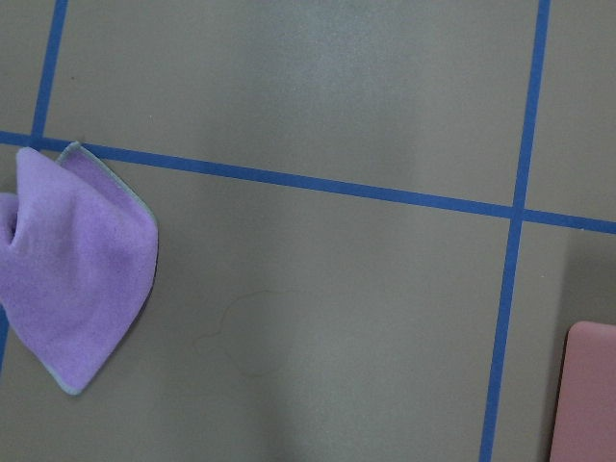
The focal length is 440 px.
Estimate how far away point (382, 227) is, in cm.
36.6
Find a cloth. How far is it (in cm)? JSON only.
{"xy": [80, 235], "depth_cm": 31.5}
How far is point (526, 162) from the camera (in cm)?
37.1
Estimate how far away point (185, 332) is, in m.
0.36
